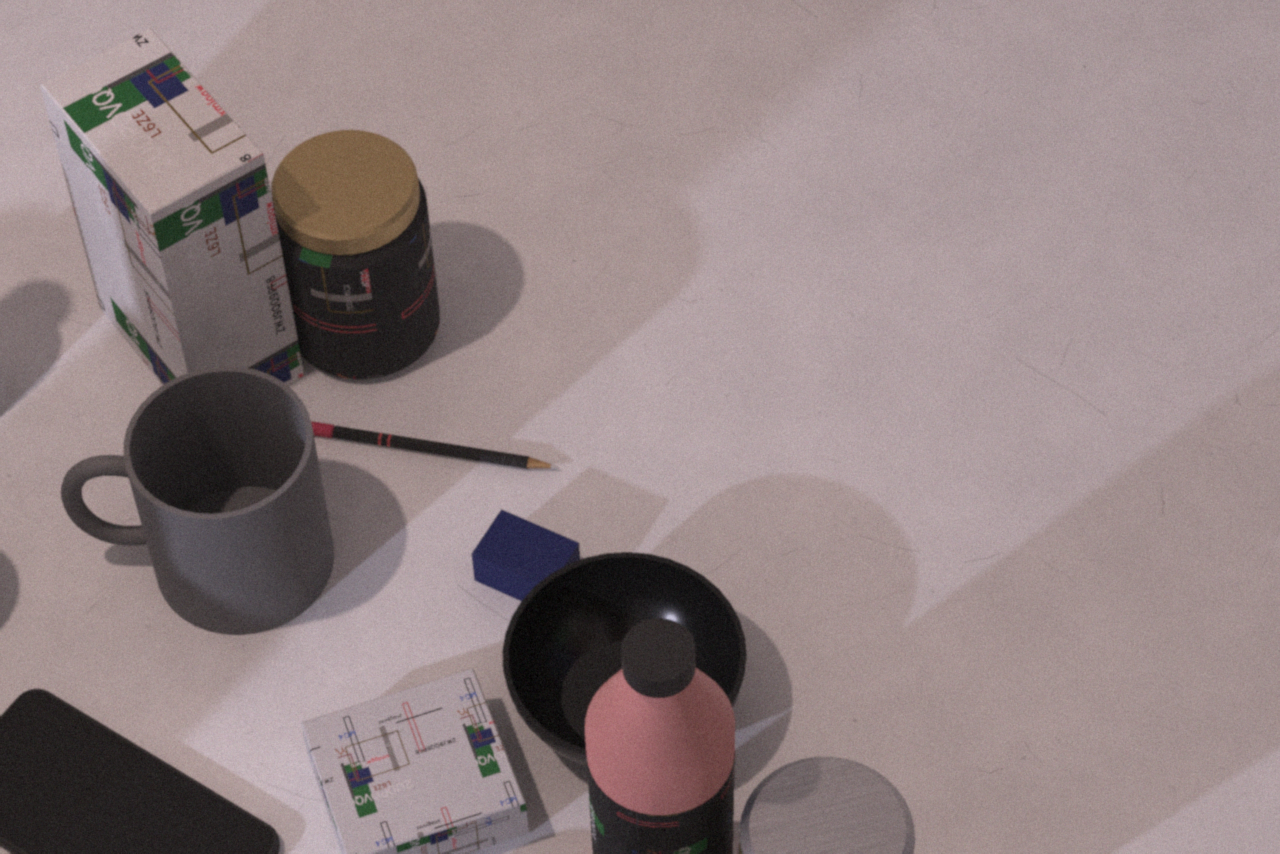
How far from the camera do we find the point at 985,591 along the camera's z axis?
1407 mm

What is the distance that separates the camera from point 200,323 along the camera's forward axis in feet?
4.625

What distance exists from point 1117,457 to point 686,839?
357mm

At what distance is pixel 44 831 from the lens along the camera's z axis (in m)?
1.328

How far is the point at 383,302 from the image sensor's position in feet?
4.720

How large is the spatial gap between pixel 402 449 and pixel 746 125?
0.284 m

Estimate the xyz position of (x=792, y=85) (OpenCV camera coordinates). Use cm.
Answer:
(8.5, -19.1, 160.9)

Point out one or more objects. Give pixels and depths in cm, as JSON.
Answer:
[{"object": "block", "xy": [520, 555], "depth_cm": 139.5}, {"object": "box", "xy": [417, 772], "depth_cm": 131.8}]

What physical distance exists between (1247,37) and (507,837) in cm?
64.8

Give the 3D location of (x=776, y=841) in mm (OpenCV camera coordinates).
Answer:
(57, 174, 1204)

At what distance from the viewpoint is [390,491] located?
144.9 centimetres

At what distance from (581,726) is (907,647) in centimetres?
16.3

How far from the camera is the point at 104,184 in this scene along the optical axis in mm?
1376

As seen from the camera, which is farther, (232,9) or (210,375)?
(232,9)

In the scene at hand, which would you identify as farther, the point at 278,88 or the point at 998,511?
the point at 278,88

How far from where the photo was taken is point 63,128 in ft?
4.553

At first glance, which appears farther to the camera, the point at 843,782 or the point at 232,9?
the point at 232,9

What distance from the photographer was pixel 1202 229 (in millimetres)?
1542
